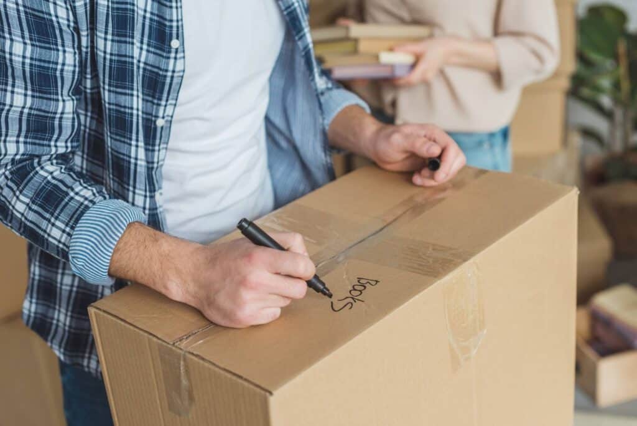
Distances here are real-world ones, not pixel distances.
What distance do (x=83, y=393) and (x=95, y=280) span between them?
0.28 meters

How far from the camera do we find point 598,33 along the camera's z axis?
2.64m

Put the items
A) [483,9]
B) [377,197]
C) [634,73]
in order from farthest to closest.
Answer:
1. [634,73]
2. [483,9]
3. [377,197]

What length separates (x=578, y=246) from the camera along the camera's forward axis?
210cm

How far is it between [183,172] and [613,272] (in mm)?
1926

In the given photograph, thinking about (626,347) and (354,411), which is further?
(626,347)

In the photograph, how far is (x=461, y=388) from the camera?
67 centimetres

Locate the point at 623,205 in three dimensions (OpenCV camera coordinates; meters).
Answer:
(1.12, -0.03, 2.61)

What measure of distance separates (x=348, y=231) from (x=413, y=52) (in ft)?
2.33

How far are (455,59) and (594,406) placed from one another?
0.97m

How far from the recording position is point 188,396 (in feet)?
1.86

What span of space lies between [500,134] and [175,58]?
3.05 ft

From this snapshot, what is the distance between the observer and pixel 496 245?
68cm

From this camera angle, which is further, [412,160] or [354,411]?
[412,160]

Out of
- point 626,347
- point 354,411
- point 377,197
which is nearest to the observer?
point 354,411

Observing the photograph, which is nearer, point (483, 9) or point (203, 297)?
point (203, 297)

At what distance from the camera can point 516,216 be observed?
728 millimetres

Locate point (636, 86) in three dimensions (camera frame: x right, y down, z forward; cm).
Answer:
(119, -47, 266)

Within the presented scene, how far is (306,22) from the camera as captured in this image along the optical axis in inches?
36.7

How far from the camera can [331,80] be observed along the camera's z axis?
41.0 inches

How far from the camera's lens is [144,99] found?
2.49 feet

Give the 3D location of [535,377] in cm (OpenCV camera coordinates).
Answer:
(24, 18, 78)

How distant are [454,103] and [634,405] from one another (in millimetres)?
930
